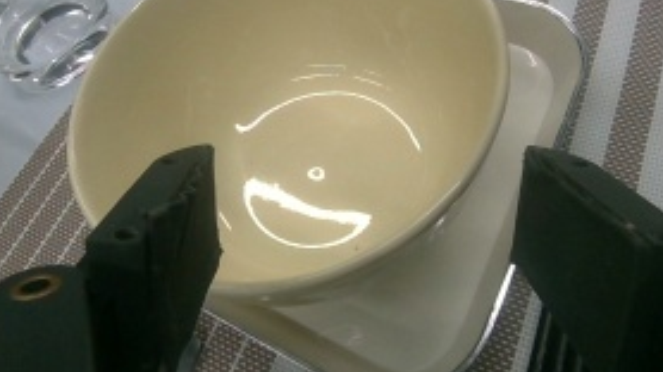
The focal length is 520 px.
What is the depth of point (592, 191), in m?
0.08
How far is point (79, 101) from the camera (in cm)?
15.2
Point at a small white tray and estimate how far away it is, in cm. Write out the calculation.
Location: (387, 339)
Edge pixels: (305, 367), (581, 73)
Apparent size = sqrt((581 - 305)^2 + (367 - 73)^2) = 403 px
True size: about 13.3 cm
Depth = focal length * true size / apparent size = 520 * 13.3 / 403 = 17.2 cm
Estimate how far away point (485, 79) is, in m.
0.13
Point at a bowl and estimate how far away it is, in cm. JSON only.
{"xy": [311, 53], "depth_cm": 19.7}
